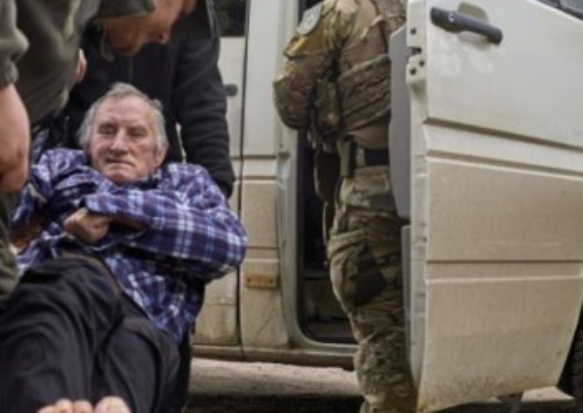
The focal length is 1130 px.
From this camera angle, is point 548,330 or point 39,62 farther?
point 548,330

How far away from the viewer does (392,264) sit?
3569 millimetres

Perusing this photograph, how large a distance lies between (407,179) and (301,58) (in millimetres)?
627

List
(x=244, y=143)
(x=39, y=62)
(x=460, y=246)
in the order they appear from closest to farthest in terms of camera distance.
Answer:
(x=39, y=62) < (x=460, y=246) < (x=244, y=143)

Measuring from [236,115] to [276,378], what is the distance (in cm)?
273

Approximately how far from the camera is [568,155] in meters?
3.63

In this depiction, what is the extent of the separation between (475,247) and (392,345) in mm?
448

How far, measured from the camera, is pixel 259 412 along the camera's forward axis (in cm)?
545

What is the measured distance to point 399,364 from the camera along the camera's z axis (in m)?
3.54

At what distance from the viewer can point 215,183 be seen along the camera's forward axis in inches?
127

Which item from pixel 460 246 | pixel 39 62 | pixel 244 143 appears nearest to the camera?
pixel 39 62

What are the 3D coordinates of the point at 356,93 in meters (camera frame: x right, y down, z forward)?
(0.21, -0.37, 3.69)

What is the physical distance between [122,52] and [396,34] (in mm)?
1203

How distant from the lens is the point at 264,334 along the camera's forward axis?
4242 millimetres

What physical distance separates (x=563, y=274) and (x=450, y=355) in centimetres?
60

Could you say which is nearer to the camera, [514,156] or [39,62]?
[39,62]

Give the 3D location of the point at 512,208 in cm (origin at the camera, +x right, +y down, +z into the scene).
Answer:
(66, 0, 344)

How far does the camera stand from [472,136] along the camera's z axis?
10.8 ft

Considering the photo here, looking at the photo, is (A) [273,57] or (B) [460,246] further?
(A) [273,57]

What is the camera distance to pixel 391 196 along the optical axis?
359cm

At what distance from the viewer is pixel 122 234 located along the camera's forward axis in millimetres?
2671

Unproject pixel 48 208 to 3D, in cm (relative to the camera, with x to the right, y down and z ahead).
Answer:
(-60, 0, 279)

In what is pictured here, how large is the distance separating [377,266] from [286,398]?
2.42 meters
